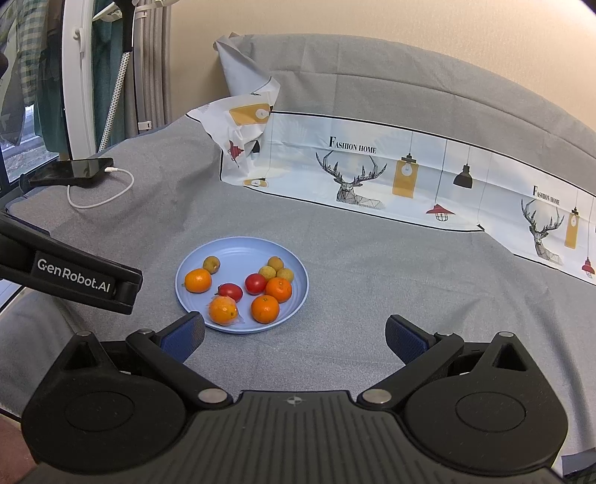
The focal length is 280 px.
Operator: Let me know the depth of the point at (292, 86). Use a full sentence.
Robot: Relative to the camera, the point at (292, 86) sits at a depth of 650mm.
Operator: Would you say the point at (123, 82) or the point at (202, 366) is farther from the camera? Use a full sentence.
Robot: Looking at the point at (123, 82) and the point at (202, 366), the one further back is the point at (123, 82).
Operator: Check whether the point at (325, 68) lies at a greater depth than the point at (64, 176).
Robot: yes
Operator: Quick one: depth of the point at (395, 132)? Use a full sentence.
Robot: Along the camera's viewing axis, the point at (395, 132) is 638mm out.
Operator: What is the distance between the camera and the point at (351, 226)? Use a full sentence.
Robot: The distance from the camera to the point at (351, 226) is 571mm.
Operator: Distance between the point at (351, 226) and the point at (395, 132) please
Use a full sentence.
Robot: In the real scene, the point at (351, 226) and the point at (395, 132) are separated by 295mm, point to point.
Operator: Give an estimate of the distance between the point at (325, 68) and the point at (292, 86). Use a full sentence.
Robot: The distance separating the point at (325, 68) and the point at (292, 86) is roughly 100mm.
